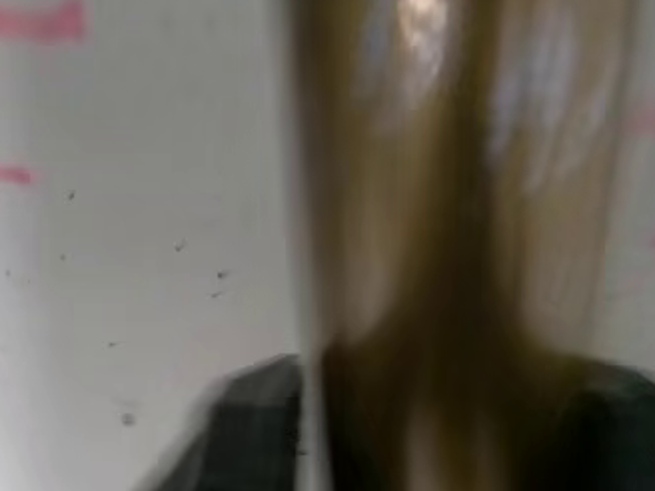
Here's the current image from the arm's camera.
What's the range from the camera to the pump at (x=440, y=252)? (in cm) 7.3 centimetres
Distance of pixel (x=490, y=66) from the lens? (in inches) 2.6 inches
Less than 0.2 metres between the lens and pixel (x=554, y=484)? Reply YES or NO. YES
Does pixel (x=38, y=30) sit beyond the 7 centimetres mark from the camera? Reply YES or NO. YES
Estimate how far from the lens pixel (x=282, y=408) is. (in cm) 7.0 centimetres
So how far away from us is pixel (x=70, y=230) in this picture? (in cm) 10.9 centimetres
